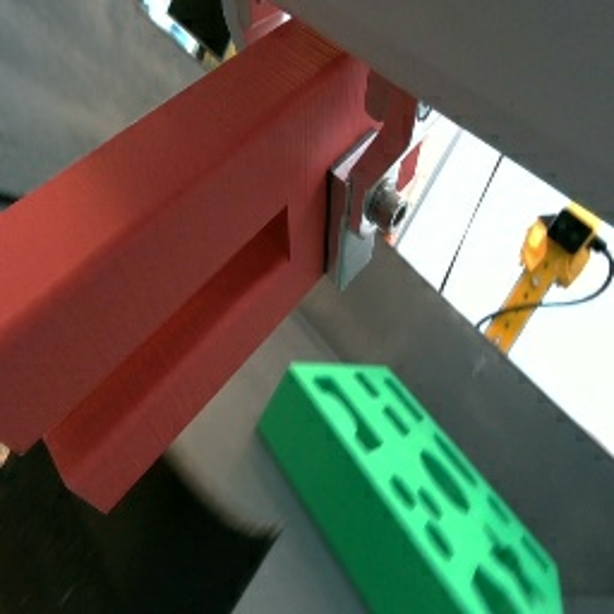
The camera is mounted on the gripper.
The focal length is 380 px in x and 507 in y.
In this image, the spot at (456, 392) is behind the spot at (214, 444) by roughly 10 inches.
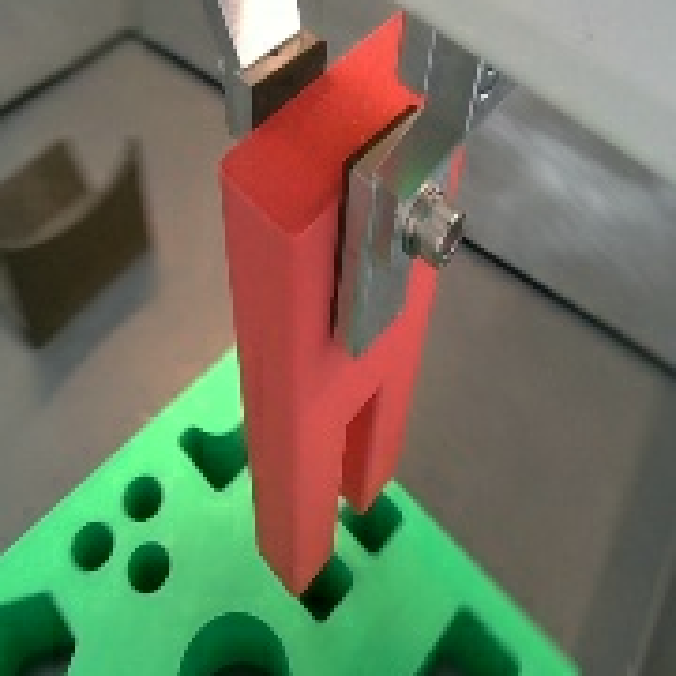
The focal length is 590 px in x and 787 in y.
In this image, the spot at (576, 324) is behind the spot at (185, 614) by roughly 8 inches.
